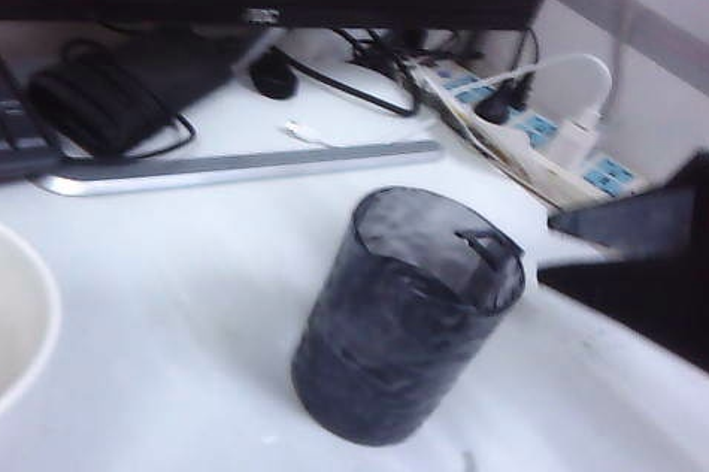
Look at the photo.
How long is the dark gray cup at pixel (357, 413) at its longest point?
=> 4.6 inches.
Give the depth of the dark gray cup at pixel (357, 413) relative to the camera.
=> 11.8 inches.
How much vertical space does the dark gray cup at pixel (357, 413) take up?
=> 4.0 inches.
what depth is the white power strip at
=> 22.6 inches.
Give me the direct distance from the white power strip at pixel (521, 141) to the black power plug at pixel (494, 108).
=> 4.5 inches.
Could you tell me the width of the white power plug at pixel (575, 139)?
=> 1.4 inches.
